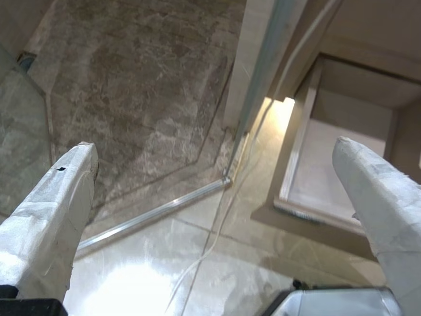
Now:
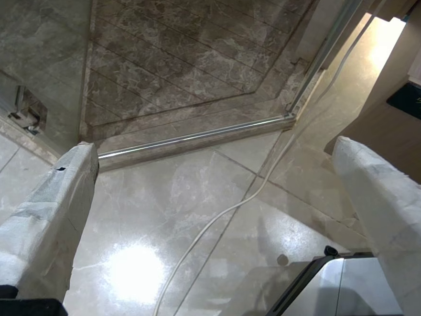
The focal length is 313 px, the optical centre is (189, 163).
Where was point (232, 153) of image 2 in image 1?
[187, 217]
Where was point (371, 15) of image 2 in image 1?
[270, 98]
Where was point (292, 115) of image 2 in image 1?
[228, 178]
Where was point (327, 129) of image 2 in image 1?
[259, 181]
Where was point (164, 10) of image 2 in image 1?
[109, 102]
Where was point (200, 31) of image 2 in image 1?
[143, 116]
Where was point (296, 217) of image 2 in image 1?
[247, 260]
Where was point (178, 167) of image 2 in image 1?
[147, 238]
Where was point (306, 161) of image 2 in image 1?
[246, 211]
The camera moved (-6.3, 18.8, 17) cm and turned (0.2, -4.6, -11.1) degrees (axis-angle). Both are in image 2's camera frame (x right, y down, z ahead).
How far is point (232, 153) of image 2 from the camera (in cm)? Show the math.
Match in image 1: (187, 217)
Lens distortion: small
Corrected for the turn = (187, 217) rotated by (-0.2, 4.6, 11.1) degrees = (202, 219)
Parallax in y = 219 − 153 = 66 px
Pixels from centre = 219 − 163 = 56 px
Depth = (focal length × move down − pixels from centre × move ahead) / parallax = (313 × 18.8 − 56 × 17) / 66 = (5884.4 − 952) / 66 = 4932.4 / 66 = 74.7 cm
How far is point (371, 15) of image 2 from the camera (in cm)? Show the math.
Match in image 1: (270, 98)
Lens distortion: small
Corrected for the turn = (270, 98) rotated by (-0.2, 4.6, 11.1) degrees = (309, 117)
Parallax in y = 117 − 15 = 102 px
Pixels from centre = 117 − 163 = -46 px
Depth = (focal length × move down − pixels from centre × move ahead) / parallax = (313 × 18.8 − (-46) × 17) / 102 = (5884.4 − (-782)) / 102 = 6666.4 / 102 = 65.4 cm
